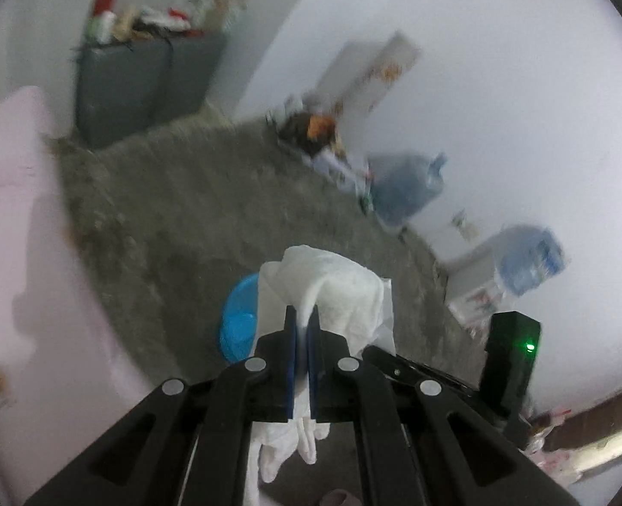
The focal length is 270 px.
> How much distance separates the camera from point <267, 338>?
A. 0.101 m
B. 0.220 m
A.
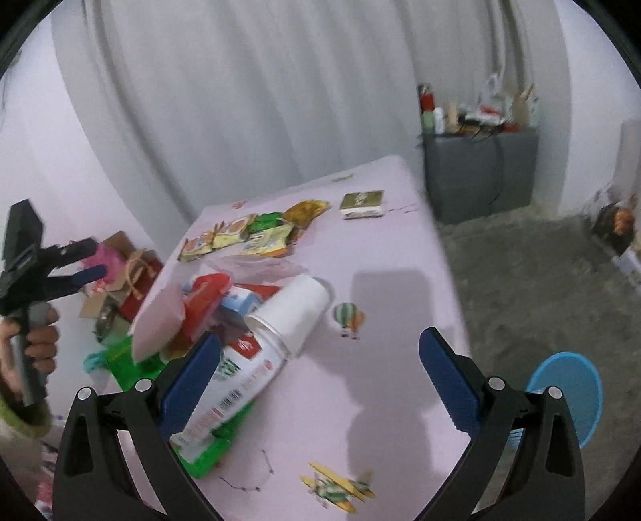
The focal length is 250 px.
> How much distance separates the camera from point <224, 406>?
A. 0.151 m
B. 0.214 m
B.
